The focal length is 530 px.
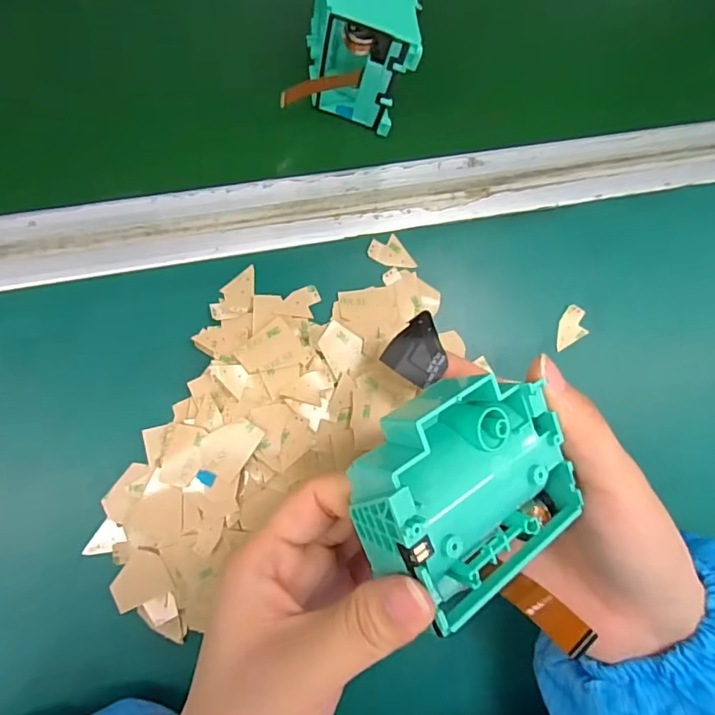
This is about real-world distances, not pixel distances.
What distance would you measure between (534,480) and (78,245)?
23.5 centimetres

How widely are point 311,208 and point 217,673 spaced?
21.2 centimetres

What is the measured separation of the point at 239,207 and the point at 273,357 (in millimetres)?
82

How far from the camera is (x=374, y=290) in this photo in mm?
279

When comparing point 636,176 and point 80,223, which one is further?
point 636,176

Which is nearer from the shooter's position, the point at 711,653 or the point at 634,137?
the point at 711,653

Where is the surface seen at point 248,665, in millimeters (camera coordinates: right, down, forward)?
(-36, 99, 169)

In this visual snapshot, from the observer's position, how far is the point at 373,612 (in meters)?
0.164

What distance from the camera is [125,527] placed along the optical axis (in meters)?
0.250

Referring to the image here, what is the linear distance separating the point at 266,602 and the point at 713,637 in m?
0.165

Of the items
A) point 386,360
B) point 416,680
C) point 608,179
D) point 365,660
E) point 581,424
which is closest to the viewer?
point 365,660

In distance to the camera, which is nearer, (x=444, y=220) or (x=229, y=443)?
(x=229, y=443)

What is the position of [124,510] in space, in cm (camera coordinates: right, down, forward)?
(-11.3, 7.4, 25.1)

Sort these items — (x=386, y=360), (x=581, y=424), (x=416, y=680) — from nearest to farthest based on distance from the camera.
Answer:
(x=581, y=424), (x=386, y=360), (x=416, y=680)

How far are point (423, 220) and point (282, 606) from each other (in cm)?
20.5

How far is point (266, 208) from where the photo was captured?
0.274 metres

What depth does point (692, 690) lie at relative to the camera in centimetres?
20.1

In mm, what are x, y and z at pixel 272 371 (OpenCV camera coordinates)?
(-42, 7, 255)

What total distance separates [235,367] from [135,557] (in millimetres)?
102

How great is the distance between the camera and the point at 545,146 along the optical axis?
308 millimetres

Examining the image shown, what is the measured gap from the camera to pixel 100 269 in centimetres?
26.0

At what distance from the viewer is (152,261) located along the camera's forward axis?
26.5 cm

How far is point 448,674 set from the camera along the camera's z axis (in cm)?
27.9
